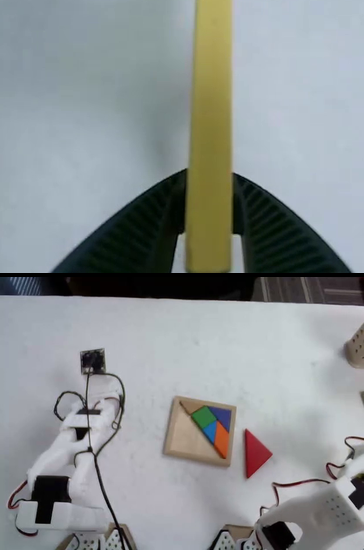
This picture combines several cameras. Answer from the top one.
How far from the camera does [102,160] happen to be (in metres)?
0.18

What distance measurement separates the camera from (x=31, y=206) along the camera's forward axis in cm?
19.9

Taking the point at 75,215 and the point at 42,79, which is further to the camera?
the point at 75,215

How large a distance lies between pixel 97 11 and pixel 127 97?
0.03 metres

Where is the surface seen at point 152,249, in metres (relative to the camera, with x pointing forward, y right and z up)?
(0.096, -0.007, -0.027)

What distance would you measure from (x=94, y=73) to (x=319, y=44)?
88 mm

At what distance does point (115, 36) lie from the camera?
0.477ft

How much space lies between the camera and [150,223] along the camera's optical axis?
10.5 cm

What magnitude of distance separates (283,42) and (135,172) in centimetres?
8.4

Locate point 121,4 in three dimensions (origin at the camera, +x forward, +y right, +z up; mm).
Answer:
(139, -21, 46)

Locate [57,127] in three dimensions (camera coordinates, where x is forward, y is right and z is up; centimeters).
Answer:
(17.1, -5.2, 0.4)

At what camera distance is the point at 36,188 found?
19.3 centimetres

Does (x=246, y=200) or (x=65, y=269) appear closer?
(x=65, y=269)

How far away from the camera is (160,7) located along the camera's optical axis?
13.7cm

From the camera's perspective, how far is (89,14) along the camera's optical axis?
0.14 meters

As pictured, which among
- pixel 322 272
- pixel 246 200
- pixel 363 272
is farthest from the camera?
pixel 363 272

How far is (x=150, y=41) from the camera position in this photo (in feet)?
0.47

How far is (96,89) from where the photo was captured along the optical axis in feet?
0.52

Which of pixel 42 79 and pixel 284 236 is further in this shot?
pixel 42 79

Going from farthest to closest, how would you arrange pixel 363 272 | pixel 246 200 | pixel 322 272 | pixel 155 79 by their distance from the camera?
pixel 363 272 > pixel 155 79 > pixel 246 200 > pixel 322 272

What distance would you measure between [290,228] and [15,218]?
154mm
